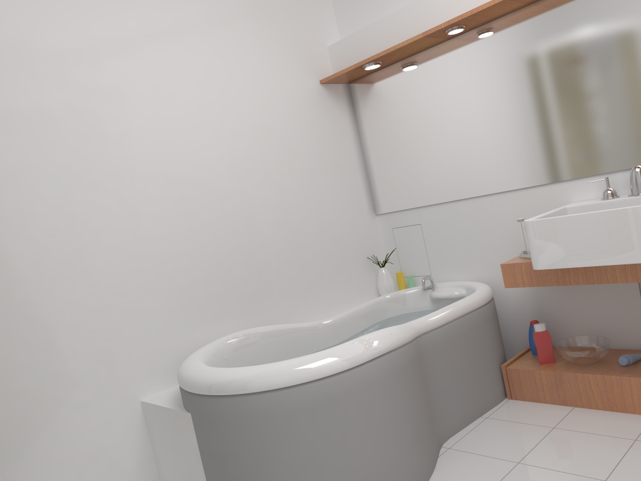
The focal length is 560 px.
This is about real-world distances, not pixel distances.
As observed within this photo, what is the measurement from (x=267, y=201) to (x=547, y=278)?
151cm

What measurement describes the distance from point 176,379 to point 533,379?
1.74m

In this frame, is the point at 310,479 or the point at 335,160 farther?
the point at 335,160

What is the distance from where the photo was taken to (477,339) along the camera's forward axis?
276 cm

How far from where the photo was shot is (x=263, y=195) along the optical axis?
10.2ft

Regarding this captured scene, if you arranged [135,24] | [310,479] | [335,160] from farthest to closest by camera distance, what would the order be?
[335,160], [135,24], [310,479]

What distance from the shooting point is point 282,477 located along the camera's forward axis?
1.97 metres

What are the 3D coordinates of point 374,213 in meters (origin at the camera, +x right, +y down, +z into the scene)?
(0.36, -0.18, 3.71)

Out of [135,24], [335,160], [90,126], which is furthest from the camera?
[335,160]

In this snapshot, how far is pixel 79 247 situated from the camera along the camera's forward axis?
240 centimetres

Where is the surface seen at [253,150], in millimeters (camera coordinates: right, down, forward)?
(-371, -499, 3086)

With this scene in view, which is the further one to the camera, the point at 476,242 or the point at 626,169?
the point at 476,242

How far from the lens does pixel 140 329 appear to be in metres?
2.55

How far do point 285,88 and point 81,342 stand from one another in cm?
182

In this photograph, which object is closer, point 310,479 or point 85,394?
point 310,479

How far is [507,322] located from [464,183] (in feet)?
2.74

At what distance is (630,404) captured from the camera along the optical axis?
2429mm

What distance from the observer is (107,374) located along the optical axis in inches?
95.5

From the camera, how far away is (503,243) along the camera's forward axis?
3.10 m

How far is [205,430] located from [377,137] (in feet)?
7.15

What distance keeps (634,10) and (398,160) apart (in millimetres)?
1476

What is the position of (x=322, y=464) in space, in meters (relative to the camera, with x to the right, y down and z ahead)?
(0.01, 0.79, 1.97)

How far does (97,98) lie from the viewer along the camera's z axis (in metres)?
2.52
